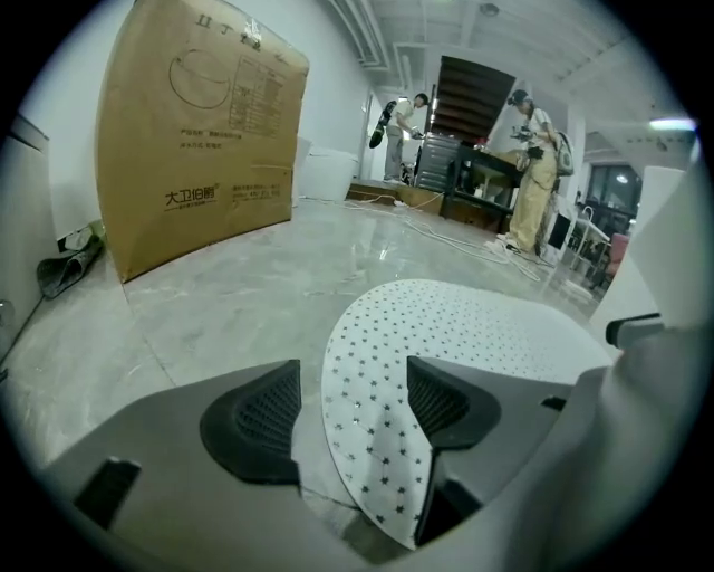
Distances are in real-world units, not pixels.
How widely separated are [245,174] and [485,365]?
23.85 inches

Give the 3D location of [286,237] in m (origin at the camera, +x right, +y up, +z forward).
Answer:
(-0.194, 0.121, 0.442)

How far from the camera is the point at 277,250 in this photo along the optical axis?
35.7cm

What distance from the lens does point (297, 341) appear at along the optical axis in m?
0.166

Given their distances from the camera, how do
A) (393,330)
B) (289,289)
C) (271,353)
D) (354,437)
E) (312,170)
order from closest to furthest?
(354,437)
(271,353)
(393,330)
(289,289)
(312,170)

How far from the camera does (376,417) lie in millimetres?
109

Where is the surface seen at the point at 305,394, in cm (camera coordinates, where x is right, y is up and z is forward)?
(-4.2, -9.4, 12.0)

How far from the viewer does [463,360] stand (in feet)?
0.532

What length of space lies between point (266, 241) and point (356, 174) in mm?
3459

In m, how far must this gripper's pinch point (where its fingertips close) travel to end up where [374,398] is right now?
0.047

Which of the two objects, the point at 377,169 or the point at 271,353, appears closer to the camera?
the point at 271,353

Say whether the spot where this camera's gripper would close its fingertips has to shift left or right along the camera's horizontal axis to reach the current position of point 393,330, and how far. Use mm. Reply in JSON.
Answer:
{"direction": "right", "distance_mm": 37}

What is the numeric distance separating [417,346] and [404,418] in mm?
81

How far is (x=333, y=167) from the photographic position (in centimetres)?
132.5

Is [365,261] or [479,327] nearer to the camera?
[479,327]

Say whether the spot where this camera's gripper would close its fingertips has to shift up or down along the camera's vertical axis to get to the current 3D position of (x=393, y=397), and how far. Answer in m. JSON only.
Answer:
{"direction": "down", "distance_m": 0.046}

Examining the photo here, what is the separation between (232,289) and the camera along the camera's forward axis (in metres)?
0.219

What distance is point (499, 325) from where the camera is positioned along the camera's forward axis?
21.9 cm

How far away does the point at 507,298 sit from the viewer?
300mm

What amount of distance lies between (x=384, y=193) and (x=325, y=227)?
1.854 metres

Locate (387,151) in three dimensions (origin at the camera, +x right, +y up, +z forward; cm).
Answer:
(48.8, 197.9, 217.8)

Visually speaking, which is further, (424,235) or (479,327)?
(424,235)

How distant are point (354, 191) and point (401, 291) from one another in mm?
2041

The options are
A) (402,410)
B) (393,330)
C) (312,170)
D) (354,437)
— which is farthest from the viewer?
(312,170)

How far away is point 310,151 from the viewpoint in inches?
49.88

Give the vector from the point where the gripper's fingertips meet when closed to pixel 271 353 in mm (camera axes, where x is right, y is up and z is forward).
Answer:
(-90, -18, 37)

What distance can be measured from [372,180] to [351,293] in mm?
2803
